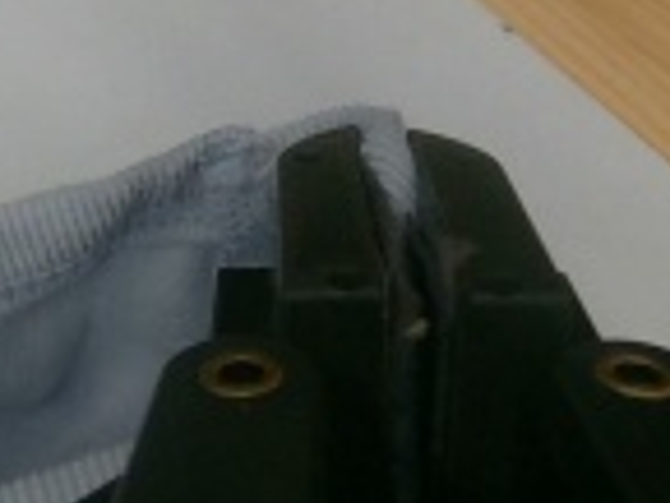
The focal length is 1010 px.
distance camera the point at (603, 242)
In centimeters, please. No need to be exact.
25 centimeters
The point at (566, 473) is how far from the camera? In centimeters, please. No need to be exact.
7 centimeters
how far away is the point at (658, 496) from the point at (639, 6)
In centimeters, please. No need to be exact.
26 centimeters
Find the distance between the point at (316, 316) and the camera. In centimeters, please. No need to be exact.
8 centimeters
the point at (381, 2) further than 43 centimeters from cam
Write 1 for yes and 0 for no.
0
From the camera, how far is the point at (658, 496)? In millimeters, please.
63 millimeters
